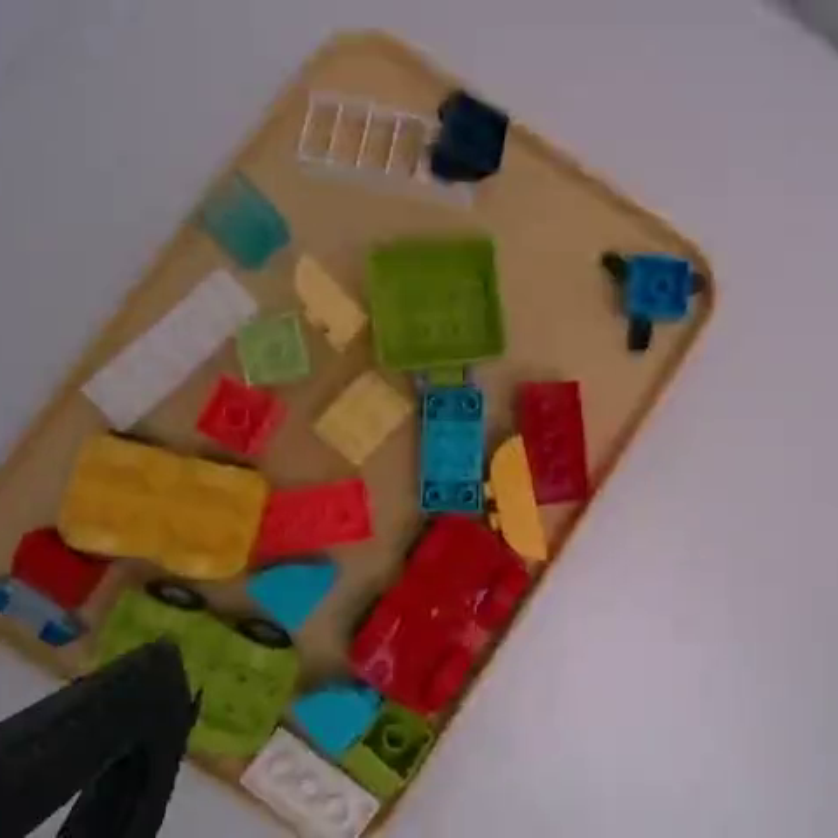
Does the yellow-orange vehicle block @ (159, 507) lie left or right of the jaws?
Left, judging by the image.
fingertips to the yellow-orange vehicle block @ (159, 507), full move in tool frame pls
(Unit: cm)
Using the gripper's own axes, the move from the fingertips to the yellow-orange vehicle block @ (159, 507) is 18 cm left, 11 cm down and 21 cm forward.
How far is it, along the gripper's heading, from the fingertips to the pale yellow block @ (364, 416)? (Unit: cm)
The pale yellow block @ (364, 416) is 25 cm ahead.
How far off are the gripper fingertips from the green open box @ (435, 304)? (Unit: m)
0.28 m away.
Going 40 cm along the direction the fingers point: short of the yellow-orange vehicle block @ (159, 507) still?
nope
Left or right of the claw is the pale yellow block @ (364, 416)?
The pale yellow block @ (364, 416)? left.
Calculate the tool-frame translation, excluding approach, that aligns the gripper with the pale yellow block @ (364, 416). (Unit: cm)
The sideways and vertical offset from the gripper's axis to the pale yellow block @ (364, 416) is 8 cm left and 8 cm down.
